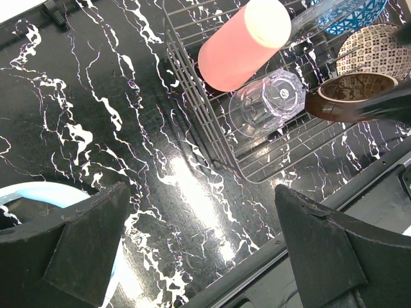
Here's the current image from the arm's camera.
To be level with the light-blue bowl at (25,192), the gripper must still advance 7 cm.
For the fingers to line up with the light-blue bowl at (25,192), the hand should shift 21 cm to the left.
